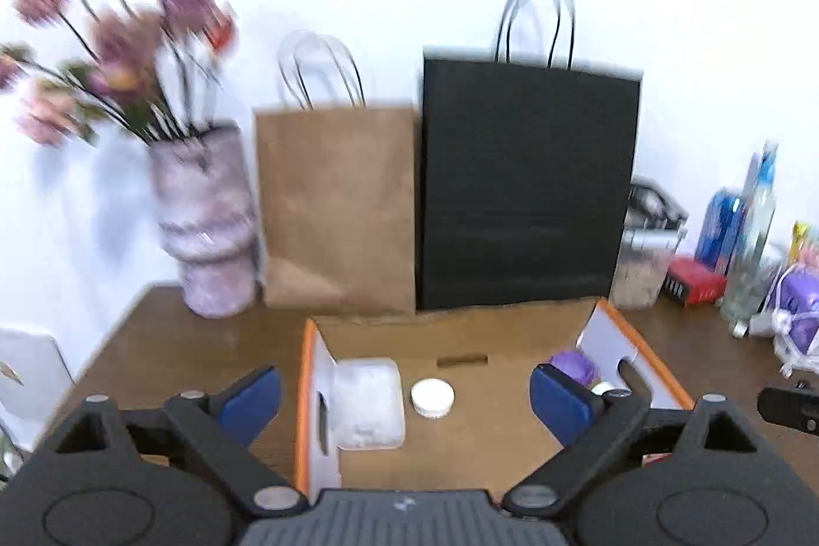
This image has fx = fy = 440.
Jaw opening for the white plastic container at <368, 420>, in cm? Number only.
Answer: 6.6
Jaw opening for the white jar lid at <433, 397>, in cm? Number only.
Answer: 4.2
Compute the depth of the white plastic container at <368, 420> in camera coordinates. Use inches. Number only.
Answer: 14.4
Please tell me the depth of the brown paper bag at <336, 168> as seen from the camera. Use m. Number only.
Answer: 0.516
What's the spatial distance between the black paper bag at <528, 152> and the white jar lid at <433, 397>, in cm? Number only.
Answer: 28.0
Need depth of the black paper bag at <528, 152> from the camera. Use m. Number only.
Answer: 0.464
